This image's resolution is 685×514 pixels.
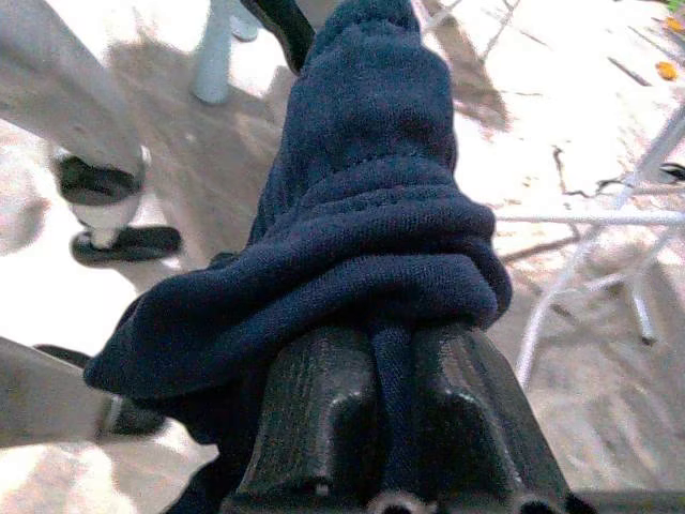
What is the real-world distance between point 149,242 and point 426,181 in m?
0.781

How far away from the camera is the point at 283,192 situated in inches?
4.12

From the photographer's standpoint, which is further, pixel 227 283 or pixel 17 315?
pixel 17 315

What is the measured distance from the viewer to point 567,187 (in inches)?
46.37

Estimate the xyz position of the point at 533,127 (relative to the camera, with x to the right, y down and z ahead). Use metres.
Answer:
(0.541, -0.350, 1.226)

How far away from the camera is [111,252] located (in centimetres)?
75.4

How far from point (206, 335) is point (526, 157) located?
1.237 metres

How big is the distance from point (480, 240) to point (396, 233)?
2.0 centimetres

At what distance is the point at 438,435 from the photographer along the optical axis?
2.38 inches

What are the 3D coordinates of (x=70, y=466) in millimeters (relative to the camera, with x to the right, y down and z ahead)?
(-403, 318, 646)

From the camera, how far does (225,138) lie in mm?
934

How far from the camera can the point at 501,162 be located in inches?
44.74

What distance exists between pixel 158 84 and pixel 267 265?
1.009 metres

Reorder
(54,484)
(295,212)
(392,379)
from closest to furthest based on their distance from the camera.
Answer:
1. (392,379)
2. (295,212)
3. (54,484)

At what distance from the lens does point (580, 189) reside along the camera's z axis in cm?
119.3

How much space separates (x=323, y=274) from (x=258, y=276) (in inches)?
0.44

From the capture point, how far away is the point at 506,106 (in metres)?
1.224

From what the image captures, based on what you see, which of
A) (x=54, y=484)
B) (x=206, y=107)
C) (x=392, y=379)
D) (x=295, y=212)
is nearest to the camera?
(x=392, y=379)

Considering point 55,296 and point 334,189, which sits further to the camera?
point 55,296

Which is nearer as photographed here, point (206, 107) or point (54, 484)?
point (54, 484)

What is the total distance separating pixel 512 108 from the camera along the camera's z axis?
122.7cm

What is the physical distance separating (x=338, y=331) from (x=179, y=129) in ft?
3.111

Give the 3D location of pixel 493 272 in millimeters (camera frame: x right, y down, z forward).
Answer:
(30, 4, 86)
